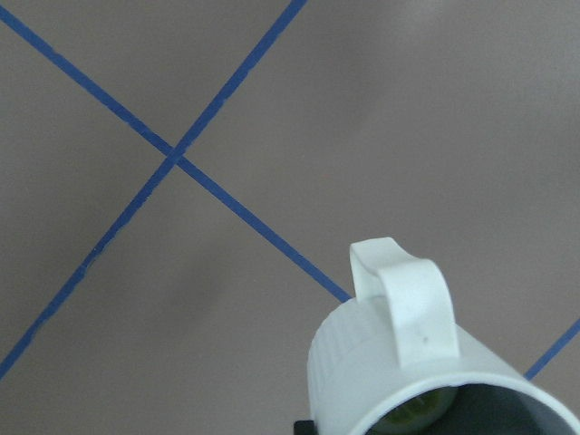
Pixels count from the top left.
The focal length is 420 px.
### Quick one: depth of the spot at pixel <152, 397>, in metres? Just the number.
0.420

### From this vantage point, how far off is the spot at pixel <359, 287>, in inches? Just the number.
7.3

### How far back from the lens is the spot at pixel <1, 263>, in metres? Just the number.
0.396

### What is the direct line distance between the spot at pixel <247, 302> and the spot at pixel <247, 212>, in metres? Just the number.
0.087

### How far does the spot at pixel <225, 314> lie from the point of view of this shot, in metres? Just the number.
0.406

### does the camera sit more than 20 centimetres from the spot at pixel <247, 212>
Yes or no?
yes

